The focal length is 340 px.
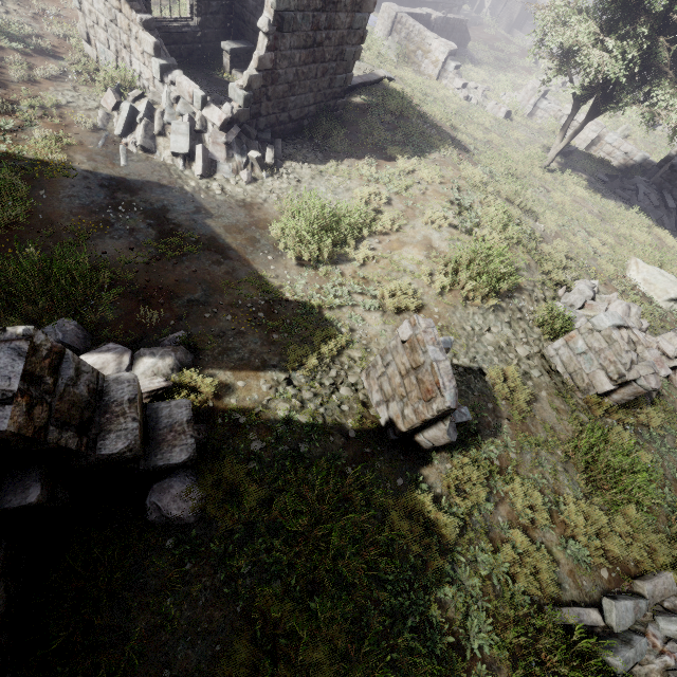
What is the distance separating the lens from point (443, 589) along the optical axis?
4.17 meters

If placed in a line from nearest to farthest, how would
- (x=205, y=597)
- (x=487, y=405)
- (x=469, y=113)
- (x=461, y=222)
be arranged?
(x=205, y=597) → (x=487, y=405) → (x=461, y=222) → (x=469, y=113)

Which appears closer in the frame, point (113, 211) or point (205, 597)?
point (205, 597)

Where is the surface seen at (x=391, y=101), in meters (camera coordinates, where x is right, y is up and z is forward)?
(2.14, 9.52, 13.57)

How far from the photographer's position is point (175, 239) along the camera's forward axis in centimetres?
717

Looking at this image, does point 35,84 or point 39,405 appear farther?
point 35,84

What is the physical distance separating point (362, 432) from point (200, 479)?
2394 millimetres

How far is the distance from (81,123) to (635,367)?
44.9 feet

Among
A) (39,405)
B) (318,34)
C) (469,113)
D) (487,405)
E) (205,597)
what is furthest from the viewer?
(469,113)

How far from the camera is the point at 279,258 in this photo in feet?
25.6

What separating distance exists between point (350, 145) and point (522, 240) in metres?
6.69

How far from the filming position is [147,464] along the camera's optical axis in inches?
152

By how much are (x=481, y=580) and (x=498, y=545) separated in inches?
21.8

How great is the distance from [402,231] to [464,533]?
7174 millimetres

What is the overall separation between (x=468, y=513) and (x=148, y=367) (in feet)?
16.9

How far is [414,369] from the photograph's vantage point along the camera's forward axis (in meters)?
4.66

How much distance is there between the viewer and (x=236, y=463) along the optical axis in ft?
14.3

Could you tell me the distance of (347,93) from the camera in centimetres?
1466

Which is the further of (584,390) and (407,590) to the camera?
(584,390)

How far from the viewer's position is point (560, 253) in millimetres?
10758

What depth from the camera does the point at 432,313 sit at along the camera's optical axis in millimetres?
7570

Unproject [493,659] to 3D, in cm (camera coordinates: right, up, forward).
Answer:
(178, -368, 388)

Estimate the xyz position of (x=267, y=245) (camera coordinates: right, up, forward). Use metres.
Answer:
(-1.68, 2.17, 7.95)
